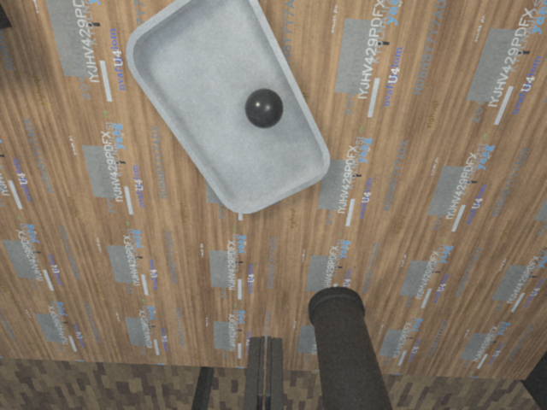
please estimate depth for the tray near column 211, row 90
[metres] 0.342
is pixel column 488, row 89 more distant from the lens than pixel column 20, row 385 no
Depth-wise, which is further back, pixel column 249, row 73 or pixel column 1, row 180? pixel column 1, row 180
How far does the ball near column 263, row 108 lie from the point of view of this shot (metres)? 0.310
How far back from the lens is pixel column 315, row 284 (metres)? 0.482
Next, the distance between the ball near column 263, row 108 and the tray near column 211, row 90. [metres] 0.074
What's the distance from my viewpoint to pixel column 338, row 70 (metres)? 0.334
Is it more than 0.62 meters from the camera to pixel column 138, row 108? no
